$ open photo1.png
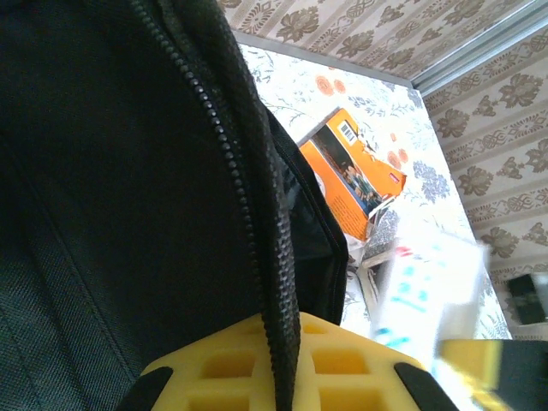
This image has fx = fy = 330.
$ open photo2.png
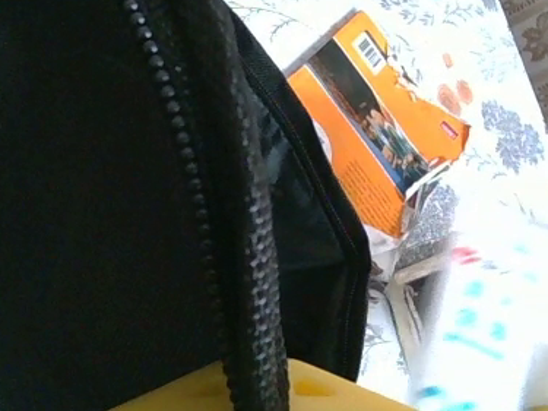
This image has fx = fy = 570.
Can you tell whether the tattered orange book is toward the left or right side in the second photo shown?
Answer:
right
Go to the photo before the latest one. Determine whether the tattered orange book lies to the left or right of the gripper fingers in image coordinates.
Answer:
right
